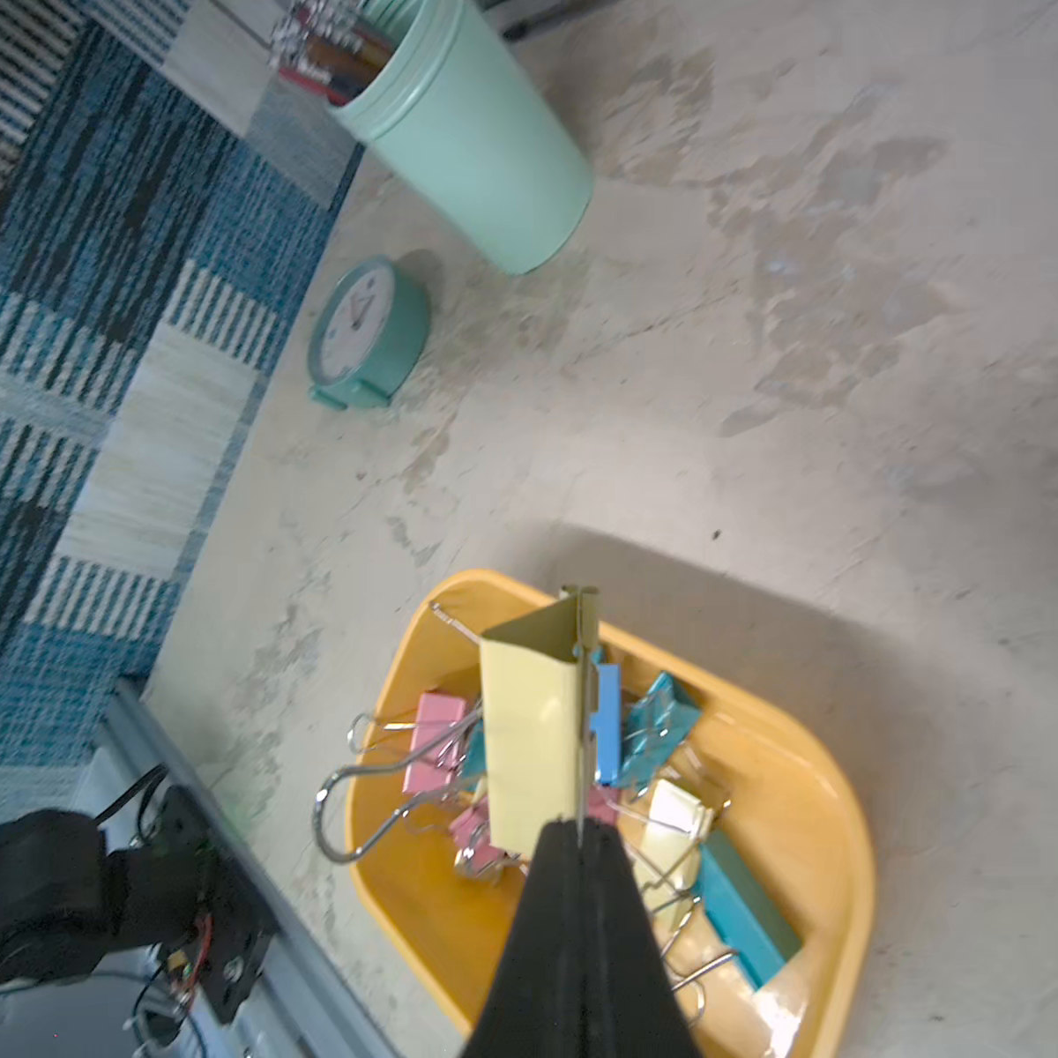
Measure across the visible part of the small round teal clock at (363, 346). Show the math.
True size ~ 12.5 cm
Edge pixels: (333, 408), (401, 272)
Size in the image = sqrt((401 - 333)**2 + (408 - 272)**2) = 152 px
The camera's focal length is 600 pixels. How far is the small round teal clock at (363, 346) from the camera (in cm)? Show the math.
Distance from the camera = focal length * true size / size in the image = 600 * 12.5 / 152 = 49.3 cm
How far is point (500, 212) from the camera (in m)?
0.418
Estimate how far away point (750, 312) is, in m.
0.339
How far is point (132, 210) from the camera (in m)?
0.611
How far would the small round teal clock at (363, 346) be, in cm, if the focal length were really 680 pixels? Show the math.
Distance from the camera = focal length * true size / size in the image = 680 * 12.5 / 152 = 55.9 cm
